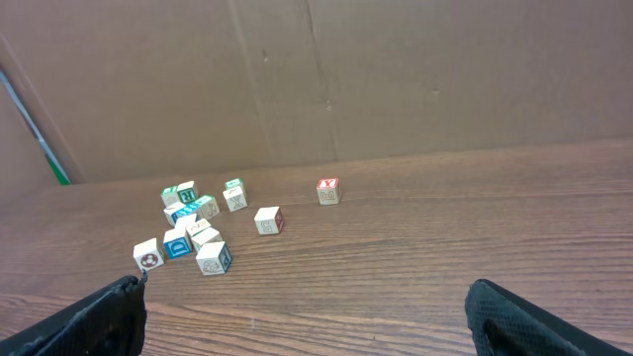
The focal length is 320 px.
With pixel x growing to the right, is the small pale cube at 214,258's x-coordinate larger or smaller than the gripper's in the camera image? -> smaller
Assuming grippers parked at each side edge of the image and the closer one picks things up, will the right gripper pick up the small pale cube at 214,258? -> no
